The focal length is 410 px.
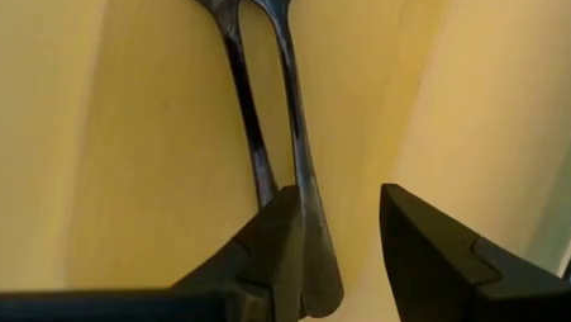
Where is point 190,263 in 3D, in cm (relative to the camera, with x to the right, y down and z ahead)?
(-3.4, 3.6, 14.7)

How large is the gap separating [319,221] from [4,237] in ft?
0.328

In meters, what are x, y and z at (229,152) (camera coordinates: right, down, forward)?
(-0.019, -0.003, 0.139)

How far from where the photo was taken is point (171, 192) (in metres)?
0.137

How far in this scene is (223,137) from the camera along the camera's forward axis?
137 millimetres

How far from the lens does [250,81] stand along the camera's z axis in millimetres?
130

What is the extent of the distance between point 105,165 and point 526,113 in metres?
0.166

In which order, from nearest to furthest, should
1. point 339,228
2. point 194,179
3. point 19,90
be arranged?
point 19,90
point 194,179
point 339,228

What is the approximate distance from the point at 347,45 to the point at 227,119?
49mm

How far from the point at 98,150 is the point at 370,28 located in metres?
0.098

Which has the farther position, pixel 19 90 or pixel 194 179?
pixel 194 179

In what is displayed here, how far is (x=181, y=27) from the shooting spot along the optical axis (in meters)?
0.123

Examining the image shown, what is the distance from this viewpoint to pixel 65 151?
12.4cm

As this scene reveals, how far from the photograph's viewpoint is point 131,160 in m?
0.130

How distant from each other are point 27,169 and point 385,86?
0.120 m

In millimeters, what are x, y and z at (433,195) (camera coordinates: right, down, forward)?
(62, 14, 171)

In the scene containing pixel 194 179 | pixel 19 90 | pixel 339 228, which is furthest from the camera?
pixel 339 228

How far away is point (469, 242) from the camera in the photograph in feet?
0.234

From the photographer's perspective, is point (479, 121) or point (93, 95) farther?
point (479, 121)

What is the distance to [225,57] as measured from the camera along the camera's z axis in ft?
0.422

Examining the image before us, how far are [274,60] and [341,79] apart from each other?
0.027m

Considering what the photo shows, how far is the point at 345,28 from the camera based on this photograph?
5.44 inches

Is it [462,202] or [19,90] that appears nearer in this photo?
[19,90]
